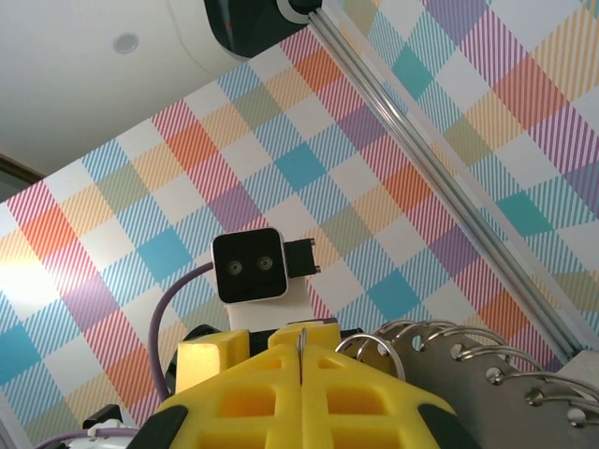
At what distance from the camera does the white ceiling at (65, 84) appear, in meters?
1.854 m
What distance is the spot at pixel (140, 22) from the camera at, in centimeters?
189.5 cm
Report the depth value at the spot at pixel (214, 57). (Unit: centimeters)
258.9 cm
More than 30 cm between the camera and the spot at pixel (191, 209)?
yes
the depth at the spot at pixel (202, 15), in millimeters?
2205 mm
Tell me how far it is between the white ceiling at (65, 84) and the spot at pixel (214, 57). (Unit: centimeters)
105.9 cm
